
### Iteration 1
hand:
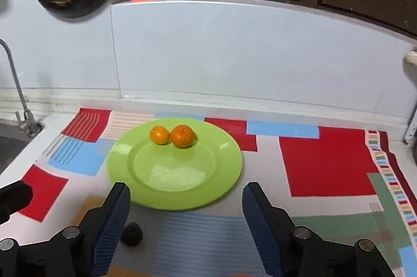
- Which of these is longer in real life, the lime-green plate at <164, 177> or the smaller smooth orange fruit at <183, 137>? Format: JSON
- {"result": "lime-green plate"}
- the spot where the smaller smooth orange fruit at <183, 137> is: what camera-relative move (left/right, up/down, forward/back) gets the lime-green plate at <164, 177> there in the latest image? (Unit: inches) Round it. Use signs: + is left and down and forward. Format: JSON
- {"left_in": -1, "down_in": -2, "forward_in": 2}

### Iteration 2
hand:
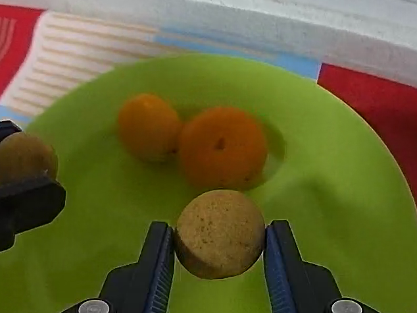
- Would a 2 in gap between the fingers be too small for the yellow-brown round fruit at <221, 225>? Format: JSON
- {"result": false}
